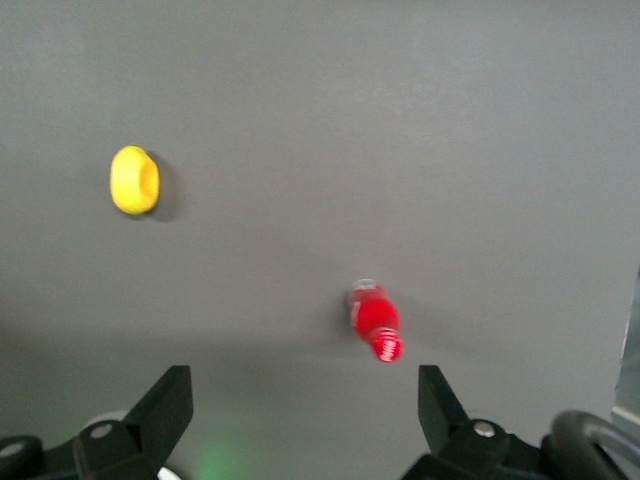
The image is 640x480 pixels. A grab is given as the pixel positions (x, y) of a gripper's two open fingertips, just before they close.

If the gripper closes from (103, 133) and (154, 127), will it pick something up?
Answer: No

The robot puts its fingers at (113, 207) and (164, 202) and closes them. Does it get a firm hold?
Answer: Yes

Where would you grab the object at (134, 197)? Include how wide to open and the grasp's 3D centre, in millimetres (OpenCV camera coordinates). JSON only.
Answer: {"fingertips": [[107, 183], [166, 180]], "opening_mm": 75, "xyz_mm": [-238, -75, 486]}

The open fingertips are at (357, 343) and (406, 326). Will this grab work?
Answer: Yes

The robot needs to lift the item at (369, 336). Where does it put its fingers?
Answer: [[346, 344], [418, 327]]

